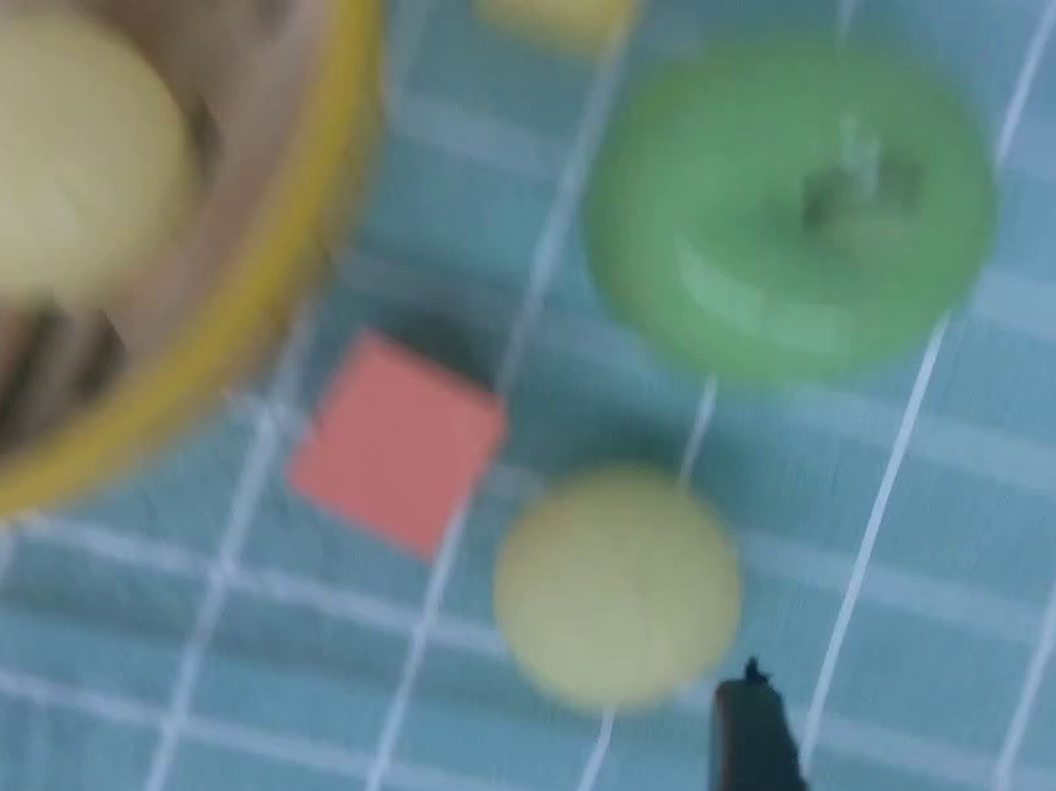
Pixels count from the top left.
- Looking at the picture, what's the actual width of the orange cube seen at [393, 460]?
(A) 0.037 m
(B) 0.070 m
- (A) 0.037 m
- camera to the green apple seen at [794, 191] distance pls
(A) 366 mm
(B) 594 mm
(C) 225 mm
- (C) 225 mm
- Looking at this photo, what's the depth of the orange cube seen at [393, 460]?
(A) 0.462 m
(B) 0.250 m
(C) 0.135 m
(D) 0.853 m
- (B) 0.250 m
